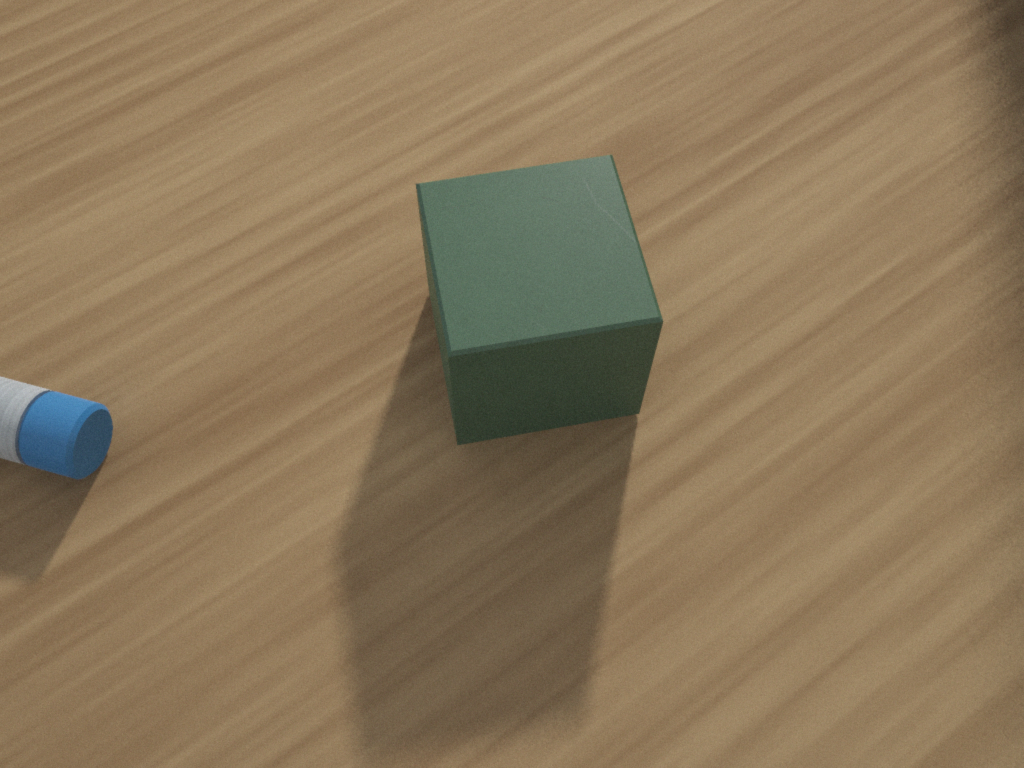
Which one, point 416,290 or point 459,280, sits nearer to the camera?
point 459,280

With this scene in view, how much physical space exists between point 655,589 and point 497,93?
13.8 cm

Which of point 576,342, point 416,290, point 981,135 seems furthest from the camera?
point 981,135

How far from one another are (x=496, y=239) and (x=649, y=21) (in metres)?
0.118

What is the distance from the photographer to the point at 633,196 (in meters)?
0.254

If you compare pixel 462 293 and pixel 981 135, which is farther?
pixel 981 135

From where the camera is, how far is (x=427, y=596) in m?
0.206

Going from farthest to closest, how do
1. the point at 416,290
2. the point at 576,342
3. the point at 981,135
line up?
the point at 981,135, the point at 416,290, the point at 576,342

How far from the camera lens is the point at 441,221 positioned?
20.0 centimetres

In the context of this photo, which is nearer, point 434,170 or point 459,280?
point 459,280

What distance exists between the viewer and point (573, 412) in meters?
0.218

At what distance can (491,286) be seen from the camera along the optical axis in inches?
7.59

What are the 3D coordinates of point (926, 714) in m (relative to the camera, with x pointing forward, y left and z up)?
(0.196, -0.080, -0.064)

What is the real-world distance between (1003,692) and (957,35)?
178 mm

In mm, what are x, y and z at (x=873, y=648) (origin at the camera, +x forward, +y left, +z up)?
(202, -72, -52)

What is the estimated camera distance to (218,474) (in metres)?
0.219

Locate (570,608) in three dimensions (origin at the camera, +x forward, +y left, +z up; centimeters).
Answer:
(20.5, -1.2, -4.5)

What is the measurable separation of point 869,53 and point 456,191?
140 millimetres

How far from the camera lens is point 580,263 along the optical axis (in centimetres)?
19.5

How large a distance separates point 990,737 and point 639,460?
8.5 centimetres

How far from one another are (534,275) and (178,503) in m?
0.090

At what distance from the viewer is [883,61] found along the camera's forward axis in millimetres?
276

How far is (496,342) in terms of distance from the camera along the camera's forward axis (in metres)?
0.187
